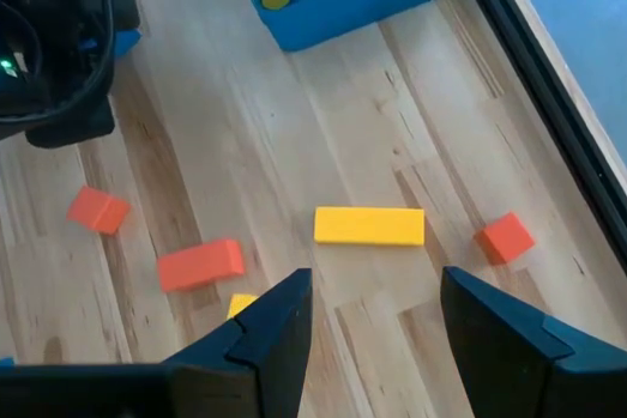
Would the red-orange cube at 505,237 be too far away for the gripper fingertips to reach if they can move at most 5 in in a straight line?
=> yes
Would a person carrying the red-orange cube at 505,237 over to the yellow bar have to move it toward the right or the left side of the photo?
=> left
